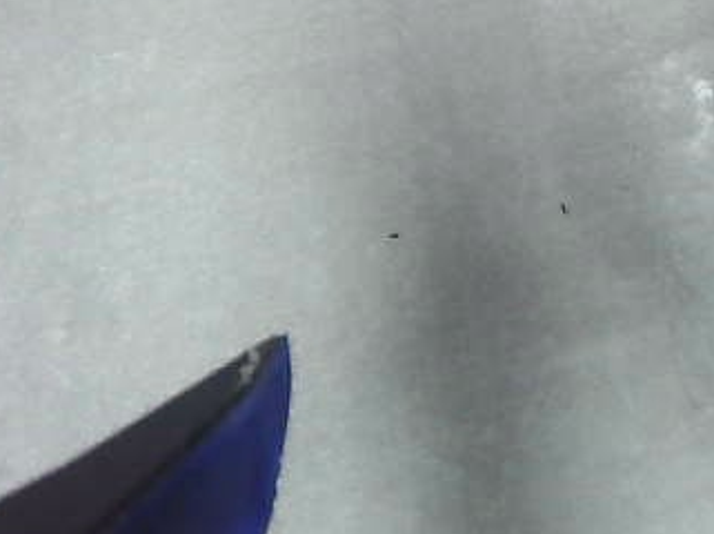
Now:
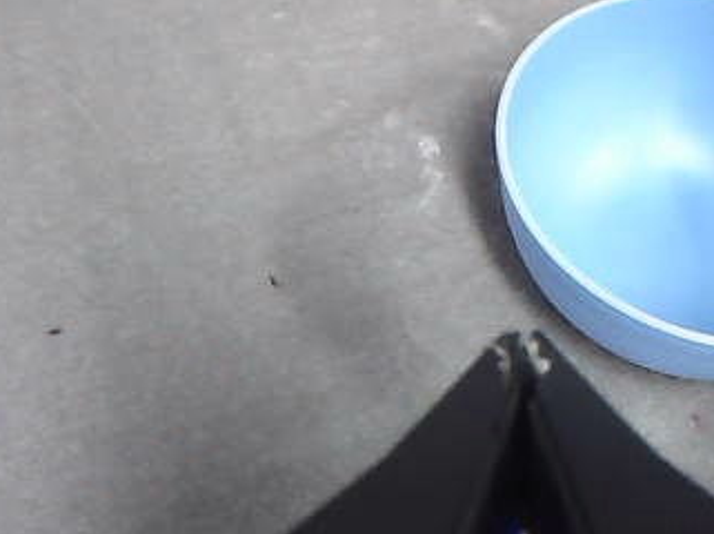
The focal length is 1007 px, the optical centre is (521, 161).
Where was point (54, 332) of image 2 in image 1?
[394, 236]
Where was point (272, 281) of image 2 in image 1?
[563, 207]
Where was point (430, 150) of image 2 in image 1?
[703, 93]
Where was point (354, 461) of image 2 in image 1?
[626, 371]
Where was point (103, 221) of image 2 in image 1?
[428, 143]
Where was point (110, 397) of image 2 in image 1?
[436, 294]
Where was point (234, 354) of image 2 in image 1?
[532, 269]
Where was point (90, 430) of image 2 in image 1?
[422, 320]
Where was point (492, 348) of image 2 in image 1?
on the gripper
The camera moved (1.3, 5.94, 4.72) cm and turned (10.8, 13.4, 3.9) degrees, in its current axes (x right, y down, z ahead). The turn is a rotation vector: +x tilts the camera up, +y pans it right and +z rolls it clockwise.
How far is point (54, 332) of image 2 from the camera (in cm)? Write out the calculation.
Match in image 1: (394, 236)
Lens distortion: small
Corrected for the turn = (394, 236) rotated by (-10.8, -13.4, -3.9) degrees = (146, 461)
Shift in y = 461 − 332 = 129 px
Pixels from centre = 461 − 161 = 300 px
Depth = (focal length × move down − pixels from centre × move ahead) ÷ shift = (1007 × 5.94 − 300 × 4.72) ÷ 129 = (5981.58 − 1416) ÷ 129 = 4565.58 ÷ 129 = 35.4 cm
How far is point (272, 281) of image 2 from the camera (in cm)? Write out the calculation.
Match in image 1: (563, 207)
Lens distortion: small
Corrected for the turn = (563, 207) rotated by (-10.8, -13.4, -3.9) degrees = (332, 410)
Shift in y = 410 − 281 = 129 px
Pixels from centre = 410 − 161 = 249 px
Depth = (focal length × move down − pixels from centre × move ahead) ÷ shift = (1007 × 5.94 − 249 × 4.72) ÷ 129 = (5981.58 − 1175.28) ÷ 129 = 4806.3 ÷ 129 = 37.3 cm
